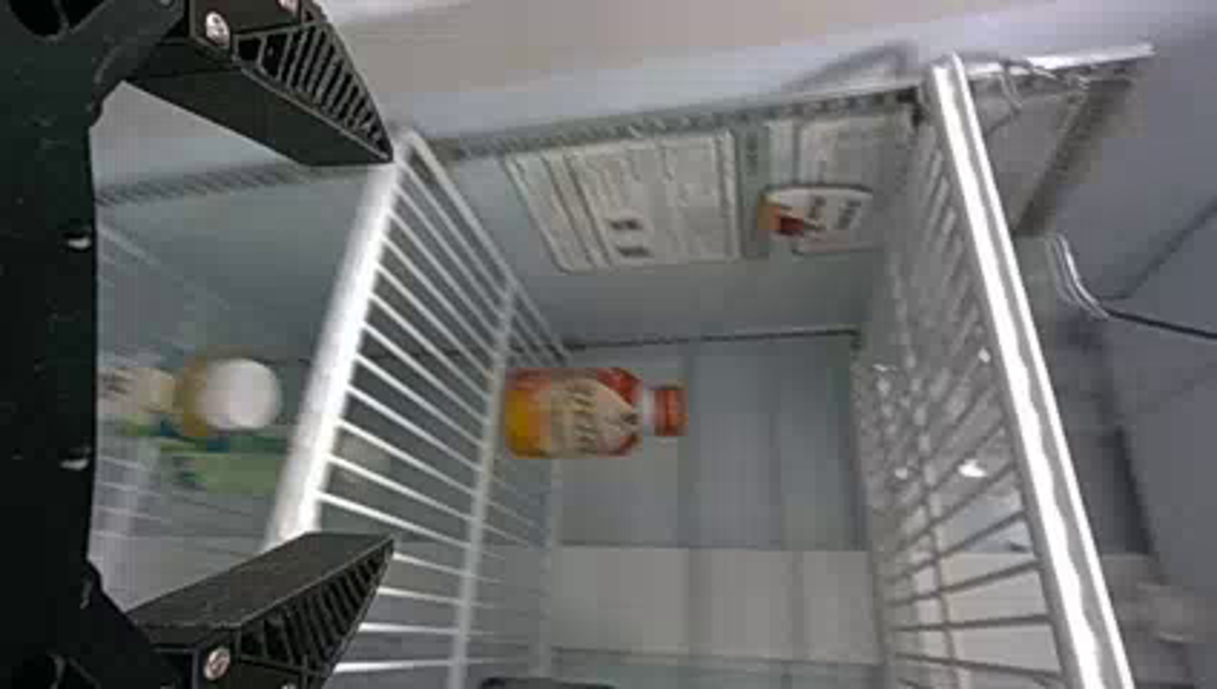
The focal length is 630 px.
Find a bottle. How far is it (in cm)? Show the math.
Location: (581, 411)
Edge pixels: (505, 416), (683, 409)
Apparent span = sqrt((683 - 505)**2 + (416 - 409)**2) = 178 px
Physical span ~ 12.9 cm
Depth = focal length * physical span / apparent span = 630 * 12.9 / 178 = 45.7 cm
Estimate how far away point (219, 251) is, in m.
0.511
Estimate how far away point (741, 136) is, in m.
0.361
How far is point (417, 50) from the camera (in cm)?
32.7
